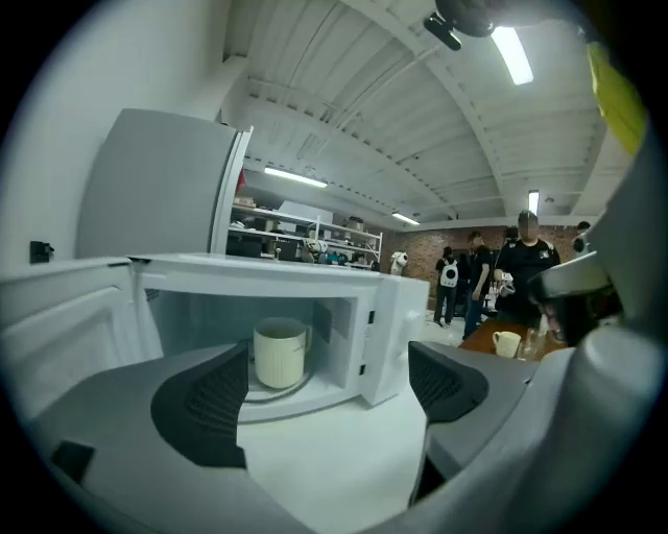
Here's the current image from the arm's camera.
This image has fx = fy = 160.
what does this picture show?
a wide fisheye view of a gripper in front of an open microwave with a mug inside, in a big room with people in the background.
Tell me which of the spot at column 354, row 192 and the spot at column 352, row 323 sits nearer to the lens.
The spot at column 352, row 323 is closer.
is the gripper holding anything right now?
no, it looks empty
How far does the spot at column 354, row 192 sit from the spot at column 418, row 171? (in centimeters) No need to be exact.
It's about 178 centimetres.
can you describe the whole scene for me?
a gripper with dark ridged pads is in front of an open white microwave that has a pale ribbed mug inside. to the right there's a wooden table with another light mug on it, and a few people are standing around behind it. the room has white shelves, a brick wall at the back and a white ceiling with bright strip lights.
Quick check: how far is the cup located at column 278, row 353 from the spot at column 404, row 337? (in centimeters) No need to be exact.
Somewhere around 20 centimetres.
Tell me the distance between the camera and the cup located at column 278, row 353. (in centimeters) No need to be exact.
Approximately 22 centimetres.
